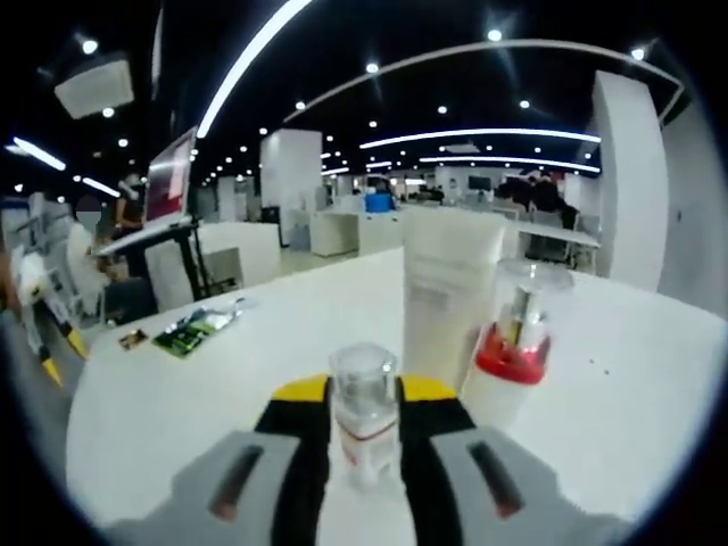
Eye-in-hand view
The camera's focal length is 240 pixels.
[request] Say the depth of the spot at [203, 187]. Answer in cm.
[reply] Roughly 421.1 centimeters
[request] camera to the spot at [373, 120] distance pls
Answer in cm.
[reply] Roughly 419.0 centimeters
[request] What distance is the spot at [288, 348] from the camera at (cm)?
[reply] Roughly 30.5 centimeters
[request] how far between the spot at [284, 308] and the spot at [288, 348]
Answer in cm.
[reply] Roughly 13.7 centimeters
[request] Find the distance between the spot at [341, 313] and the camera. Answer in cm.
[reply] Roughly 40.7 centimeters
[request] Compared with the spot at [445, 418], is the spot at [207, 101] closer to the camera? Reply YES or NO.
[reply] NO
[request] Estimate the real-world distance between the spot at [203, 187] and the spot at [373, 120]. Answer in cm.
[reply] Roughly 399.6 centimeters
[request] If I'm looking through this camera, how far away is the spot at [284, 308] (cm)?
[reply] Roughly 42.9 centimeters
